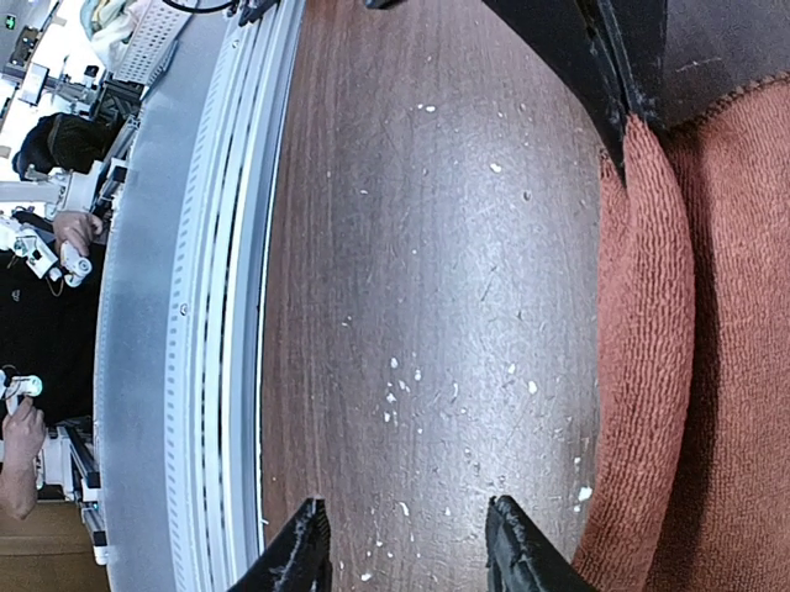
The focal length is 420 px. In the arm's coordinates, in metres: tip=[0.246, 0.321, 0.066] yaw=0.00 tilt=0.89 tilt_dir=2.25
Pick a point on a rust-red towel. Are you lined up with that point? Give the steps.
Rust-red towel: pixel (689, 514)
Spot straight below the gripper: (503, 477)
Offset right in the picture ≈ 0.064 m
Offset up in the picture ≈ -0.007 m
Picture right, in the arm's axes = (cos(yaw), sin(yaw)) = (cos(0.00), sin(0.00)) = (1.000, 0.000)
Picture up, in the arm's axes = (-sin(yaw), cos(yaw)) = (0.000, 1.000)
Move = offset right × picture right + offset up × picture up = 0.064 × (1.000, 0.000) + (-0.007) × (0.000, 1.000) = (0.064, -0.007) m
New position = tip + move = (0.246, 0.321) + (0.064, -0.007) = (0.310, 0.314) m
Length of the move = √(0.064² + (-0.007)²) = 0.064 m
Lined up (within 0.02 m)? 0.064 ≥ 0.02, so no
